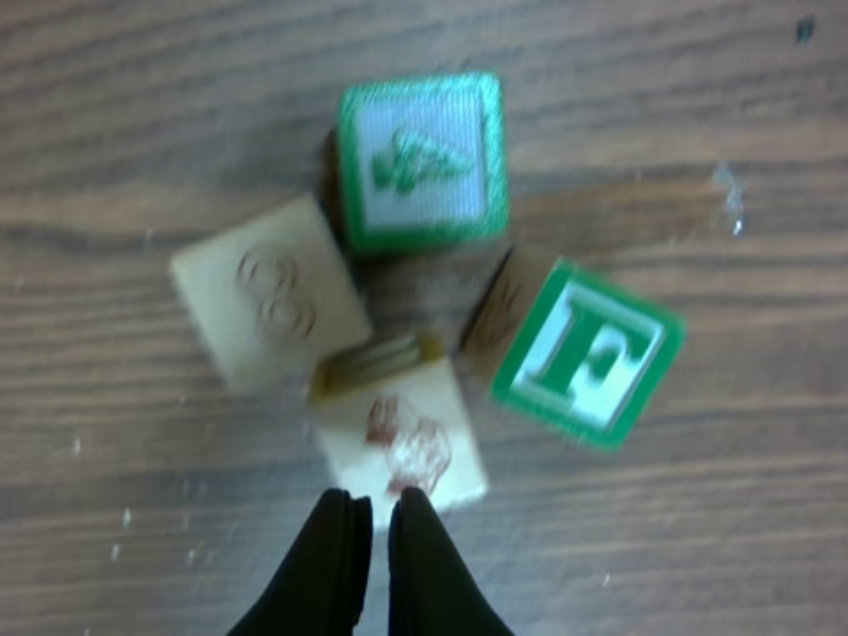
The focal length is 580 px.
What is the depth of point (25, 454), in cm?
14.7
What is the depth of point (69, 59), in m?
0.129
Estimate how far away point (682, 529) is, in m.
0.151
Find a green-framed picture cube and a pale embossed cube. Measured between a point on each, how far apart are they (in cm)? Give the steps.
Green-framed picture cube: pixel (423, 159), depth ≈ 10.4 cm
Pale embossed cube: pixel (272, 290), depth ≈ 10.8 cm
Offset in the image plane ≈ 3.6 cm
Depth offset = 10.8 − 10.4 = 0.4 cm
Straight-line distance = √(offset in the image plane² + depth offset²) = √(3.6² + 0.4²) = 3.6 cm
